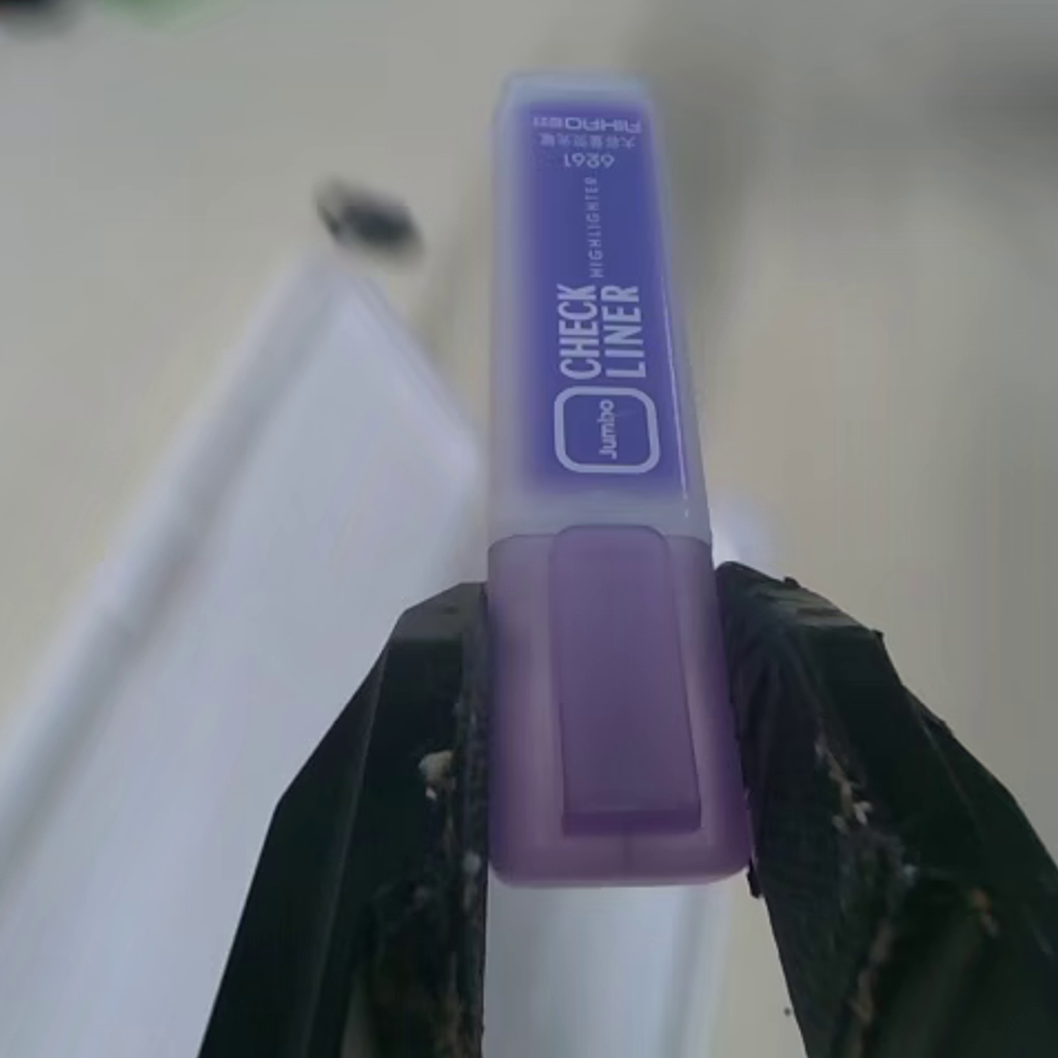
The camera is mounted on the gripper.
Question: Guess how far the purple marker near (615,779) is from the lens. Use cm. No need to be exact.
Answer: 9

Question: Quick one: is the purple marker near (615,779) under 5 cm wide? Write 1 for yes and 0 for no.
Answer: 1

